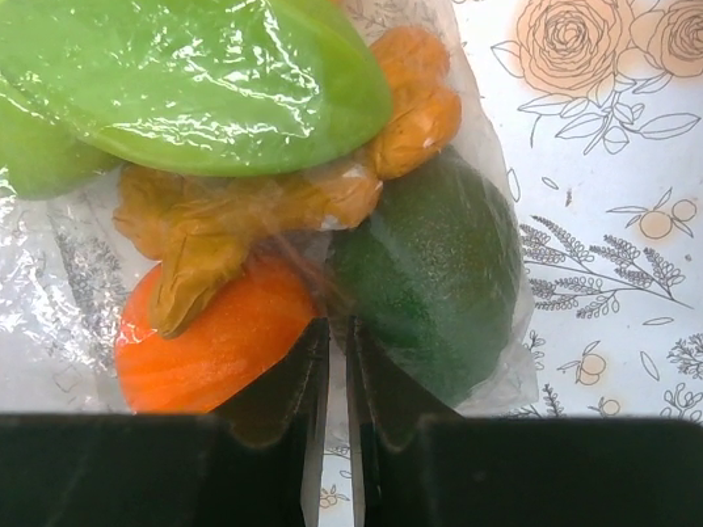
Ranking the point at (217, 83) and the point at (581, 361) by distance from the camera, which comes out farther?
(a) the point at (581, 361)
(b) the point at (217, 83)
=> (a) the point at (581, 361)
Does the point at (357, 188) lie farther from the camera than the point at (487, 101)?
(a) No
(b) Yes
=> (a) No
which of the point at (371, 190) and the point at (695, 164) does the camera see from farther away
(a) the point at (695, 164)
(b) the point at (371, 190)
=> (a) the point at (695, 164)
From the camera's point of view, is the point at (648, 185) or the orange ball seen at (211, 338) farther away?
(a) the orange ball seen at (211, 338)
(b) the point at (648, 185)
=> (b) the point at (648, 185)
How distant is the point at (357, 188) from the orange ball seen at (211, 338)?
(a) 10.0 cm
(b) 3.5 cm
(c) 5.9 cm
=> (c) 5.9 cm
